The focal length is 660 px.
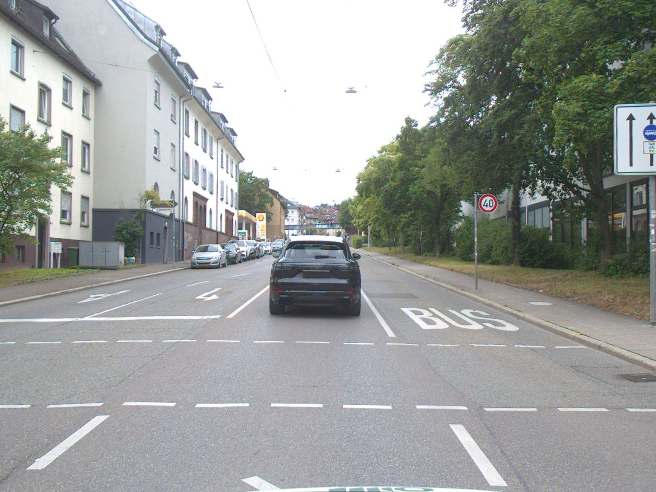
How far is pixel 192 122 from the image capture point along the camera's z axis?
170 feet

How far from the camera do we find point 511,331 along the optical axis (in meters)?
12.4

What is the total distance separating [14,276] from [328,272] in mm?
17725

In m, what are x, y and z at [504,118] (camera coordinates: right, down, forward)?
(5.80, -4.01, 21.58)

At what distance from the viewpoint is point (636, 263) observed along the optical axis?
21490 mm

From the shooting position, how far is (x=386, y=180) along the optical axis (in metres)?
56.1

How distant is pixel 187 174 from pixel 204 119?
6.83 metres

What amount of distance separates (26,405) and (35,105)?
27798 mm

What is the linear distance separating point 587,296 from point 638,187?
12.3 metres

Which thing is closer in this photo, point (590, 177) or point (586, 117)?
point (586, 117)

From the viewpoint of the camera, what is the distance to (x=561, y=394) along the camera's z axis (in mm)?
6973

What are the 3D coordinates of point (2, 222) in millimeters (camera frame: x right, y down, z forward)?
(-11610, -809, 23951)

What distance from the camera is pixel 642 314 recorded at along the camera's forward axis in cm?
1347

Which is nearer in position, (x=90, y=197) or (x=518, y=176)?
(x=518, y=176)

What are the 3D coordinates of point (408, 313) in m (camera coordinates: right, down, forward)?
(1.85, 1.49, 15.16)

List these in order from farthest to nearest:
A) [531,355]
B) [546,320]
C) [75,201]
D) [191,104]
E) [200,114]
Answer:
[200,114], [191,104], [75,201], [546,320], [531,355]

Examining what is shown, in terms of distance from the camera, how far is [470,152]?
990 inches

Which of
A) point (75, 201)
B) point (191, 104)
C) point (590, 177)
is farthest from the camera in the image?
point (191, 104)

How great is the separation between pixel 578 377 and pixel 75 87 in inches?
1333

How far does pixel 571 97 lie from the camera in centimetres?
1412

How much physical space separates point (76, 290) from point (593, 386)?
18.4 metres

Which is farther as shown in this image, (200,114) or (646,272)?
(200,114)

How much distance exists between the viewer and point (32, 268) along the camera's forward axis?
30894 mm
